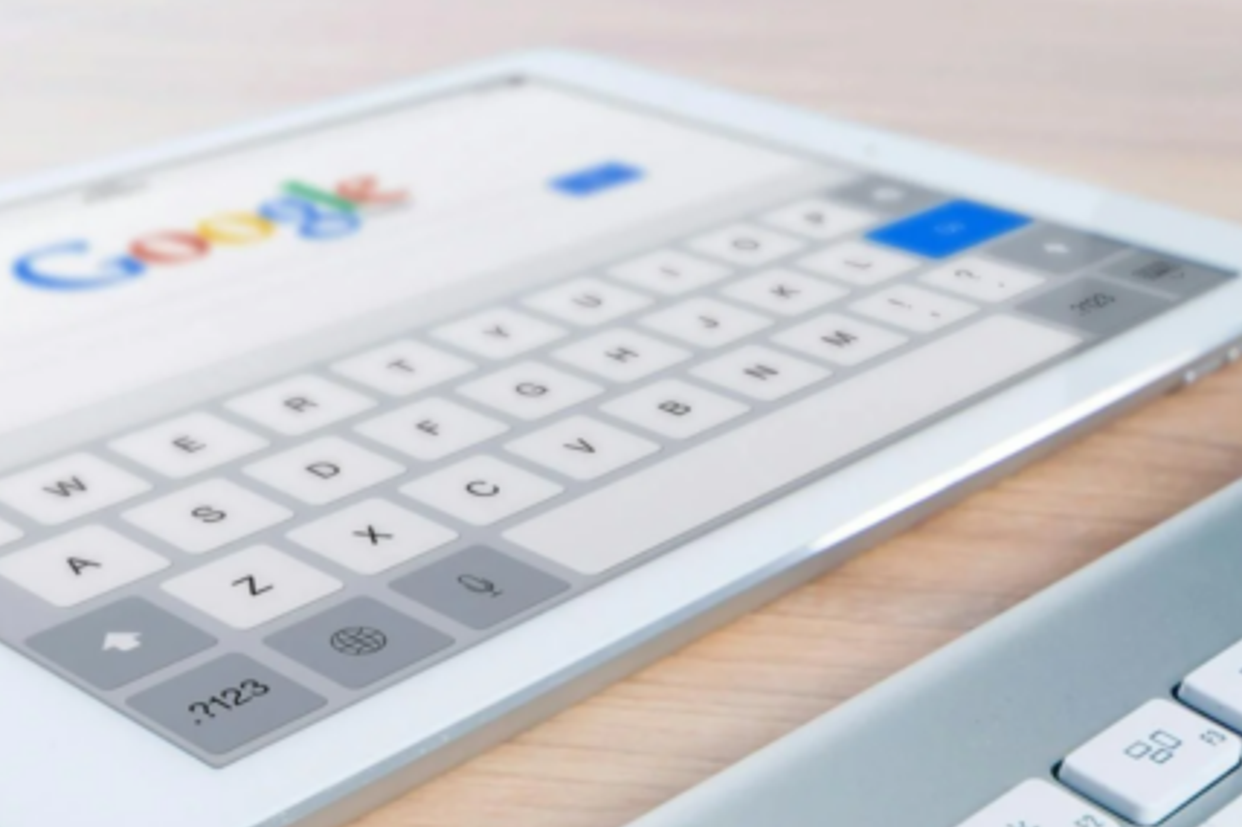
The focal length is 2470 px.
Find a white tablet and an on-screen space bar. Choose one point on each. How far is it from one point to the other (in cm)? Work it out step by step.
White tablet: at (300, 430), depth: about 26.9 cm
On-screen space bar: at (782, 448), depth: about 26.4 cm
Offset across the image: about 5.2 cm
Depth offset = 26.9 - 26.4 = 0.5 cm
Total distance = sqrt(offset across the image^2 + depth offset^2) = sqrt(5.2^2 + 0.5^2) = 5.2 cm
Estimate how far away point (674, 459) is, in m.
0.261
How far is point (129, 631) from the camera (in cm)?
23.3
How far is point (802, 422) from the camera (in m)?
0.269
